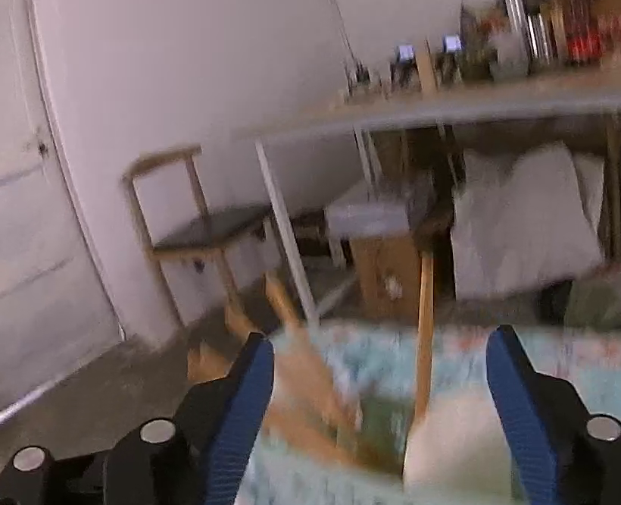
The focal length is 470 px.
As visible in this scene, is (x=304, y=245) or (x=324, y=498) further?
(x=304, y=245)

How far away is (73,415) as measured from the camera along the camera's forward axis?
1.467 metres

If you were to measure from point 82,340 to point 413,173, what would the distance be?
1543mm

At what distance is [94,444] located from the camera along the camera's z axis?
129.2 cm

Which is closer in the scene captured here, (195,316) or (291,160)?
(195,316)

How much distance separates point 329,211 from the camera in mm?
1545

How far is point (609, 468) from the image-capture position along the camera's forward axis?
5.9 cm

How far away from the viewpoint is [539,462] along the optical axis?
0.073 meters

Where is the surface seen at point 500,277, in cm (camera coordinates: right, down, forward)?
(65.2, 9.0, 151.2)

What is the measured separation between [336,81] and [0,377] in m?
2.275

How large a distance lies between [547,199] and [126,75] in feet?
5.436

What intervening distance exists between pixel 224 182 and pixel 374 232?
850 mm

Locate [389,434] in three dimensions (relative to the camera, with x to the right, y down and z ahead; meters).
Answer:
(0.045, 0.111, 0.265)

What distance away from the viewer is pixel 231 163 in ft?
6.790

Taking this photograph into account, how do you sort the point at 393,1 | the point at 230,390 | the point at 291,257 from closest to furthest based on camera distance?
the point at 230,390 < the point at 291,257 < the point at 393,1

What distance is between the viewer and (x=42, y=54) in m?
1.457

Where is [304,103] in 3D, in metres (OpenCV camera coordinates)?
(-0.045, -0.776, 2.362)

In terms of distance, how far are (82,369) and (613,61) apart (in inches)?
87.85

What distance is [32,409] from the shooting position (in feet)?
5.100

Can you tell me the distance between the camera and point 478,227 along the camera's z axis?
1.443m

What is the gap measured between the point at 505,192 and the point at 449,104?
0.562m

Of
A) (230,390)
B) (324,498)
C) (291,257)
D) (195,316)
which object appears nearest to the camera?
(230,390)

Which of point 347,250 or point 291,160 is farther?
point 291,160
